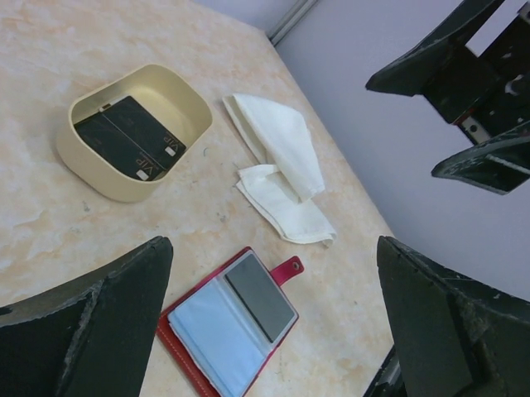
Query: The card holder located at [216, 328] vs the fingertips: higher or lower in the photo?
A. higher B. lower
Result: B.
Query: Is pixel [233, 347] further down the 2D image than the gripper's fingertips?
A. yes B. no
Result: A.
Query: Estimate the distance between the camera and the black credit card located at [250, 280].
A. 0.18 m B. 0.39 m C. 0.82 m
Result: B.
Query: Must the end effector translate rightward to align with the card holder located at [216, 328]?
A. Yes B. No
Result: B.
